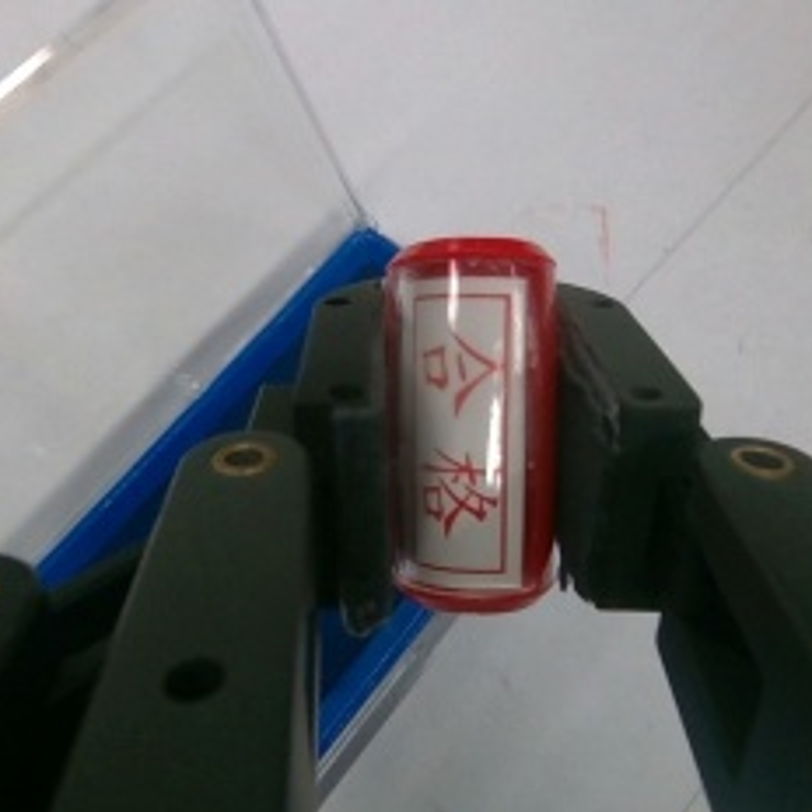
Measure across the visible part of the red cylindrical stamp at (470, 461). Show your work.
True size ≈ 4.7 cm
Endpoints: (470, 239), (470, 610)
Apparent size = 610 − 239 = 371 px
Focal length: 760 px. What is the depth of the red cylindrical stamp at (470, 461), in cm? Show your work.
Distance from the camera = focal length × true size ÷ apparent size = 760 × 4.7 ÷ 371 = 9.6 cm
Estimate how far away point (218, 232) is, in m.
0.233
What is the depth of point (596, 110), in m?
0.244
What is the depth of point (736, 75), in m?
0.246
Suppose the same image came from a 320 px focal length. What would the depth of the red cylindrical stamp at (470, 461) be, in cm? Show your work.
Distance from the camera = focal length × true size ÷ apparent size = 320 × 4.7 ÷ 371 = 4.1 cm
